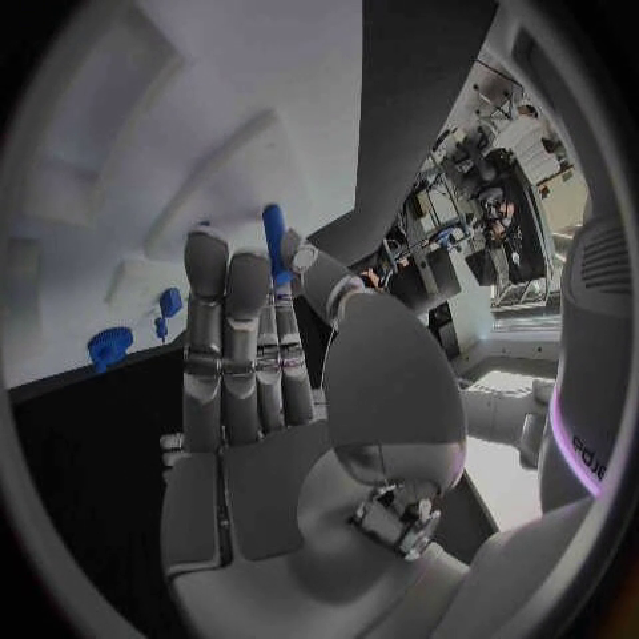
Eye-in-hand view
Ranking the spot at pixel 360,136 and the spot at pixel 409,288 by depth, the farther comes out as the spot at pixel 409,288.
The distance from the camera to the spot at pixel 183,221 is 0.094 m.
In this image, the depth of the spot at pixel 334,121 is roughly 0.085 m.
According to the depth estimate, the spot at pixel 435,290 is 1.042 m from the camera.
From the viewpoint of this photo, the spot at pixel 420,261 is 1.075 m away.
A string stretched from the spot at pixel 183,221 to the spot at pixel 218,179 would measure 0.036 m.
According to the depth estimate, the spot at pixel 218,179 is 0.083 m from the camera.
